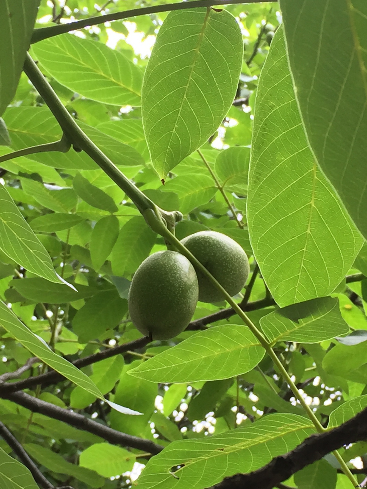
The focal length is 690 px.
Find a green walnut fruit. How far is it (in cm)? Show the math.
Location: (163, 295)
Opposite edges: (154, 338), (173, 251)
Apparent size = sqrt((173 - 154)^2 + (338 - 251)^2) = 89 px
Physical size ≈ 4.9 cm
Distance from the camera = focal length * physical size / apparent size = 690 * 4.9 / 89 = 38.0 cm
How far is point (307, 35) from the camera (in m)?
0.23
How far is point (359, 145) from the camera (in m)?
0.23
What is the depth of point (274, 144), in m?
0.32
